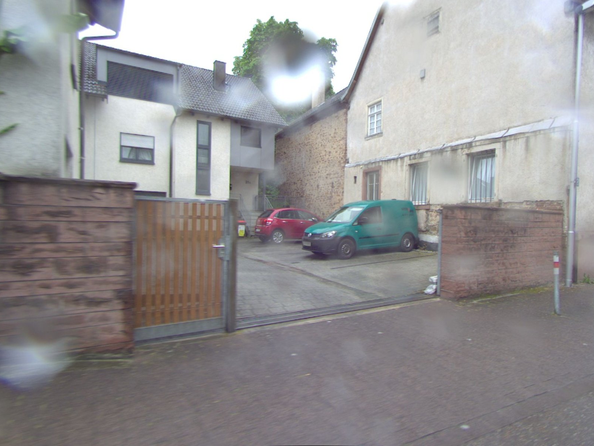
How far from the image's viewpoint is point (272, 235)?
1567 cm

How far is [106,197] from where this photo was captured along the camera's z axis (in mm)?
17041

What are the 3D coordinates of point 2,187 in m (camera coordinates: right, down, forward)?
(-2.50, -0.29, 3.26)

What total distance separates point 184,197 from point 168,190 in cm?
98

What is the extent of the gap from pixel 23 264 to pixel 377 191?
13.4 meters

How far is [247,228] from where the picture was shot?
19.0m

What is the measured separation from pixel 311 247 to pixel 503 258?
18.2 feet

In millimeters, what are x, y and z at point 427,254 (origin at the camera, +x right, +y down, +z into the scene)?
(4026, 924, 11087)

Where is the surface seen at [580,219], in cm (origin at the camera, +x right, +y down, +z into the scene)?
(728, -9, 902)

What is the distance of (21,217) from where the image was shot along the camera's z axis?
3.32 m

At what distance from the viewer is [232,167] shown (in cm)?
2095

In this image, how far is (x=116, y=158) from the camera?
17167mm

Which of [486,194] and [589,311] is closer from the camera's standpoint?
[589,311]

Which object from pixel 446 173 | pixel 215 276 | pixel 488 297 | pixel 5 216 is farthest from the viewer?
pixel 446 173

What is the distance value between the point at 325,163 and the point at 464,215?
13.3 meters

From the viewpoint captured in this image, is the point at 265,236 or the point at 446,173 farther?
the point at 265,236

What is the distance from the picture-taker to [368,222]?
459 inches

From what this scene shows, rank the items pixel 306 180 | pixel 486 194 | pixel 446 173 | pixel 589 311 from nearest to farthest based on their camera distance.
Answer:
pixel 589 311
pixel 486 194
pixel 446 173
pixel 306 180

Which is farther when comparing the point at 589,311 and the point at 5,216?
the point at 589,311

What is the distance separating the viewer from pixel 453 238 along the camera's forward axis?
258 inches

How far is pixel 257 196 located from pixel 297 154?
13.6 ft

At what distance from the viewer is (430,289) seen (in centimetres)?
699

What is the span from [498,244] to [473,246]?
87 cm
